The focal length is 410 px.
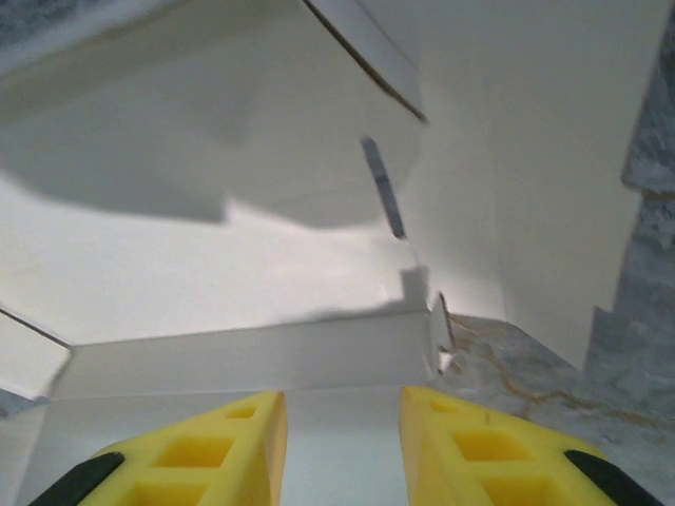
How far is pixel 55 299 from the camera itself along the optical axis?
0.628 ft

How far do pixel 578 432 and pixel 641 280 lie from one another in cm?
5.3

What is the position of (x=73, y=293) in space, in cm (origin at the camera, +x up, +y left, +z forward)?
(-1.8, 12.1, 18.6)

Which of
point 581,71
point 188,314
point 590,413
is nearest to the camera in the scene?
point 590,413

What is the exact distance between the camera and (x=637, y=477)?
4.81 inches

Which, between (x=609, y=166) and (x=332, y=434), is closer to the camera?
(x=609, y=166)

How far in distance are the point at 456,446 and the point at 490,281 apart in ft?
0.32

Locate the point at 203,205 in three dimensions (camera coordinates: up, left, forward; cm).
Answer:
(1.6, 4.5, 13.6)

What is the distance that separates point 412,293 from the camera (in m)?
0.16

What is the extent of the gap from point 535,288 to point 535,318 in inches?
0.43

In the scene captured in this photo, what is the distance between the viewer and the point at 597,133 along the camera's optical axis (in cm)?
14.9

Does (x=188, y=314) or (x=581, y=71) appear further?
(x=188, y=314)

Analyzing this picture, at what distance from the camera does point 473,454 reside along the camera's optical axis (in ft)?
0.24

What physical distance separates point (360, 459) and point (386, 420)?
19 mm

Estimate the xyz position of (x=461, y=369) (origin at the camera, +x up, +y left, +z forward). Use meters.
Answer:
(-0.043, -0.045, 0.152)

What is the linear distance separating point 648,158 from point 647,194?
1.3 centimetres

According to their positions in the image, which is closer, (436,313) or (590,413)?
(590,413)

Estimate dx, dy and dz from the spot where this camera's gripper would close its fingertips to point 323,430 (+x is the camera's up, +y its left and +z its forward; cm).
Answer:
(-3.8, 0.8, 7.7)

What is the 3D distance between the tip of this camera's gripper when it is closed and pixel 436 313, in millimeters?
77

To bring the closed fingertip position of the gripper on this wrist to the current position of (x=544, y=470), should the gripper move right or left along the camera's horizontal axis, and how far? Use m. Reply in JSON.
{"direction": "right", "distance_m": 0.029}

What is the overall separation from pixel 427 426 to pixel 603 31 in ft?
0.55

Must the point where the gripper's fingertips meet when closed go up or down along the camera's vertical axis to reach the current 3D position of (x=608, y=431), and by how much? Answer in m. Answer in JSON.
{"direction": "down", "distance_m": 0.021}

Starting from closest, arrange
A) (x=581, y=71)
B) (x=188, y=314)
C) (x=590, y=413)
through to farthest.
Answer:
(x=590, y=413) < (x=581, y=71) < (x=188, y=314)

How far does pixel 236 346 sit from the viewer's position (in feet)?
0.64

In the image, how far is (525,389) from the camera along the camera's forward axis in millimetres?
141

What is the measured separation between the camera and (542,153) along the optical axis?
0.16 metres

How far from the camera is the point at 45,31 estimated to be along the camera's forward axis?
1.287 ft
